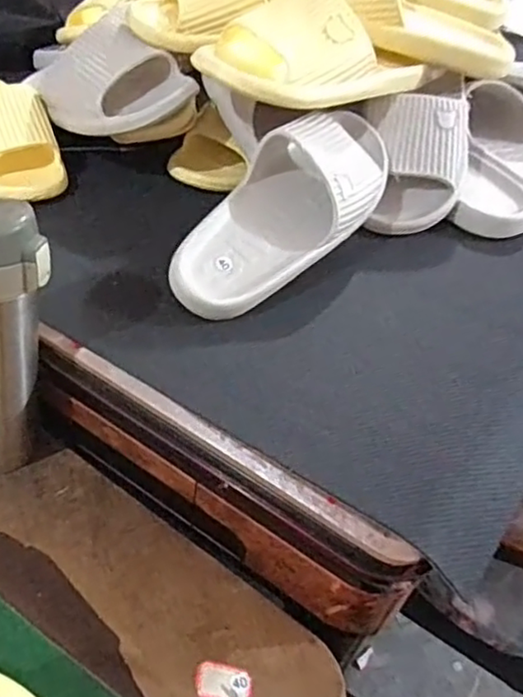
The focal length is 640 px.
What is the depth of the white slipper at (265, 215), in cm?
54.4
